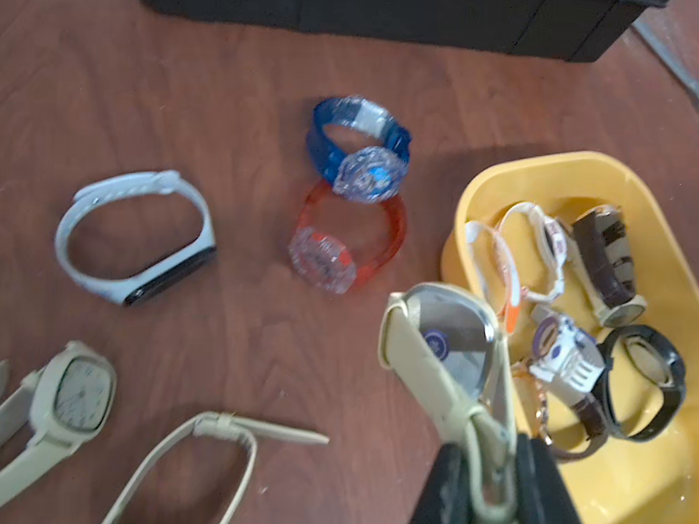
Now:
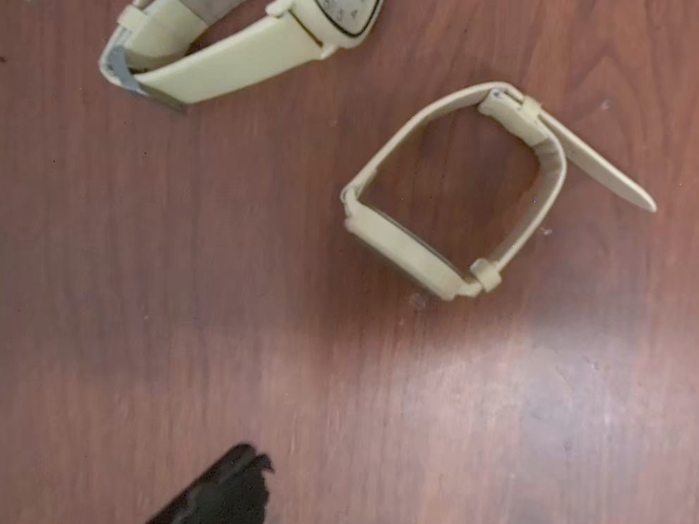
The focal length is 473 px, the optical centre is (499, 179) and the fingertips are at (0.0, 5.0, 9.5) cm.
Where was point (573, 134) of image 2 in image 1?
[259, 422]
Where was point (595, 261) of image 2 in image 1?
[304, 492]
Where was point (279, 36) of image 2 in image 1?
[37, 456]
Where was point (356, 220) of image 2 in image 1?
out of view
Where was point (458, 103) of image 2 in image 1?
[175, 439]
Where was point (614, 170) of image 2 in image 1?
[293, 431]
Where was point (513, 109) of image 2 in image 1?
[213, 425]
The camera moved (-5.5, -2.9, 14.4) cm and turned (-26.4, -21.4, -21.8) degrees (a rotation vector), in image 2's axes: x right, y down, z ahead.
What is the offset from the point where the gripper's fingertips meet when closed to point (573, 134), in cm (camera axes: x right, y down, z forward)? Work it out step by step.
Match in image 1: (259, 422)
Lens distortion: small
Without the rotation = (259, 422) rotated by (26.4, 21.4, 21.8) degrees = (441, 121)
Disparity in x = 441 − 573 = -132 px
Pixels from centre = 441 − 499 = -58 px
Depth = (focal length × move right − pixels from centre × move ahead) ÷ disparity = (473 × (-5.5) − (-58) × 14.4) ÷ (-132) = (-2601.5 − (-835.2)) ÷ (-132) = -1766.3 ÷ (-132) = 13.4 cm
Right of the camera = (x − centre x) × depth ÷ focal length = (573 − 499) × 13.4 ÷ 473 = 2.1 cm
Down from the camera = (y − centre y) × depth ÷ focal length = (134 − 179) × 13.4 ÷ 473 = -1.3 cm
Offset = (right, down, depth) − fingertips = (2.1, -1.3, 13.4) − (0.0, 5.0, 9.5) = (2.1, -6.3, 3.9) cm
Between the fingers? no
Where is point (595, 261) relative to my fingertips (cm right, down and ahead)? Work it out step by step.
Match in image 1: (304, 492)
Lens distortion: small
Without the rotation = (304, 492) rotated by (26.4, 21.4, 21.8) degrees = (460, 185)
Disparity in x = 460 − 595 = -135 px
Pixels from centre = 460 − 499 = -39 px
Depth = (focal length × move right − pixels from centre × move ahead) ÷ disparity = (473 × (-5.5) − (-39) × 14.4) ÷ (-135) = (-2601.5 − (-561.6)) ÷ (-135) = -2039.9 ÷ (-135) = 15.1 cm
Right of the camera = (x − centre x) × depth ÷ focal length = (595 − 499) × 15.1 ÷ 473 = 3.1 cm
Down from the camera = (y − centre y) × depth ÷ focal length = (261 − 179) × 15.1 ÷ 473 = 2.6 cm
Offset = (right, down, depth) − fingertips = (3.1, 2.6, 15.1) − (0.0, 5.0, 9.5) = (3.1, -2.4, 5.6) cm
Between the fingers? no
